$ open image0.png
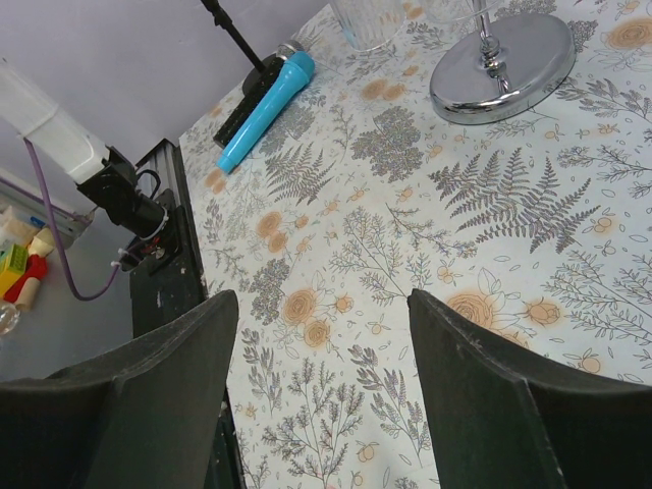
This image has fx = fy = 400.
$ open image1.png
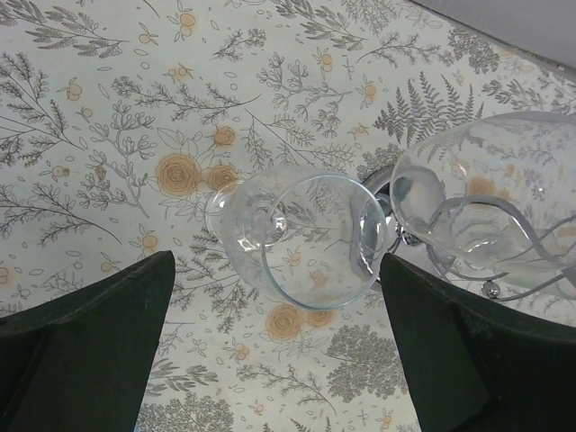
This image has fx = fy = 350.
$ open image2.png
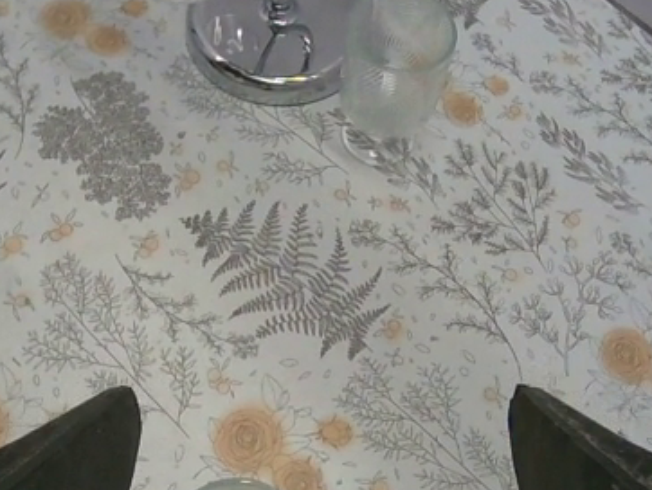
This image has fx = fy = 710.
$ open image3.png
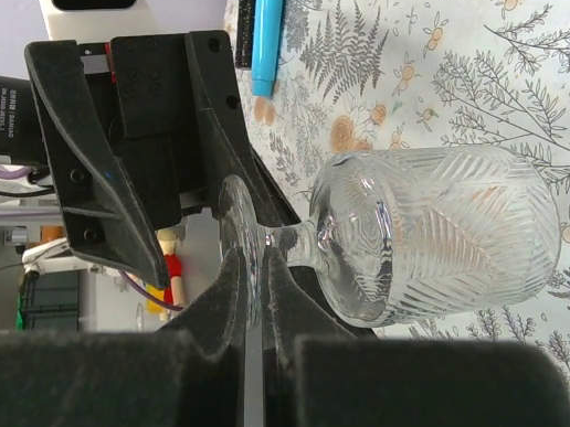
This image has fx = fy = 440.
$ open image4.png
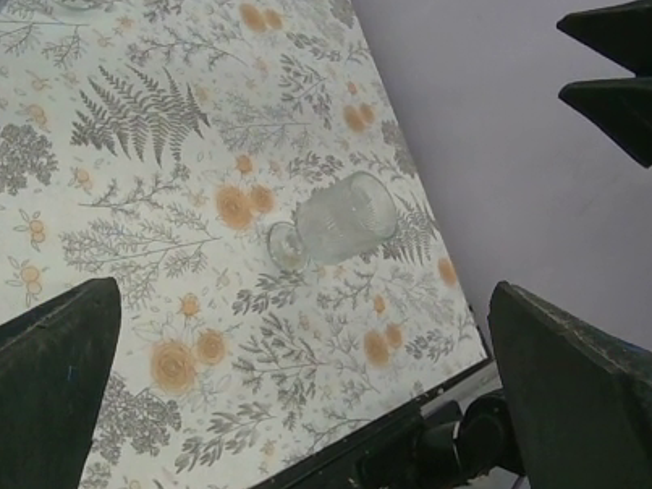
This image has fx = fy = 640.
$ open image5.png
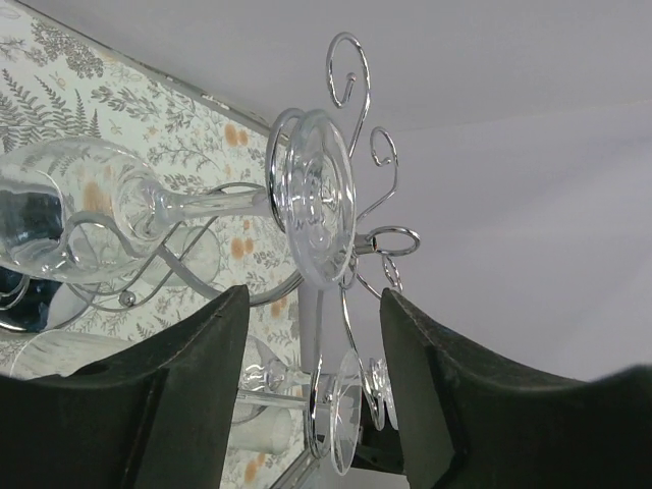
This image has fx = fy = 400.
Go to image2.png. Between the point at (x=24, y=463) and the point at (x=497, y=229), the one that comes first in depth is the point at (x=24, y=463).
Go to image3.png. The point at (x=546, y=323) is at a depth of 24.7 centimeters.
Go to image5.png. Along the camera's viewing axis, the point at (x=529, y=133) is 80.9 centimeters out.
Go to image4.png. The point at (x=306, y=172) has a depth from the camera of 70.3 centimeters.
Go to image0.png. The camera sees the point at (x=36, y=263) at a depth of 88.6 centimeters.
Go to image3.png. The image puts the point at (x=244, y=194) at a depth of 18.2 centimeters.
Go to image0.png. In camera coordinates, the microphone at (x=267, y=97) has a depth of 64.4 centimeters.
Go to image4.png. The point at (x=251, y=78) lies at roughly 69.0 centimeters from the camera.
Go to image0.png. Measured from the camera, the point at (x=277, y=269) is 46.6 centimeters away.
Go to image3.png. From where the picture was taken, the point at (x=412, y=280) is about 14.0 centimeters away.
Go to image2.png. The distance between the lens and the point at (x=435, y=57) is 44.7 centimeters.
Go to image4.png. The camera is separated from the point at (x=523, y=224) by 86.3 centimeters.
